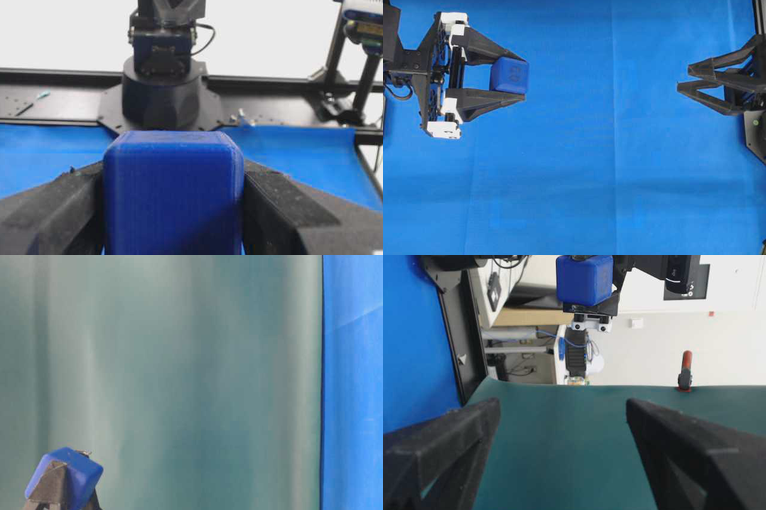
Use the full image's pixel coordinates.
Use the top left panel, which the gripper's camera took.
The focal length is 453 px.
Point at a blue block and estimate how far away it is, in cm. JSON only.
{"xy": [171, 204], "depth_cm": 13.6}
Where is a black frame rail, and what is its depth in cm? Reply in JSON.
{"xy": [33, 76], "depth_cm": 85.8}
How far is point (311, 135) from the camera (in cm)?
71.9
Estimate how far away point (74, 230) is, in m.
0.12
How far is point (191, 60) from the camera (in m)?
0.70
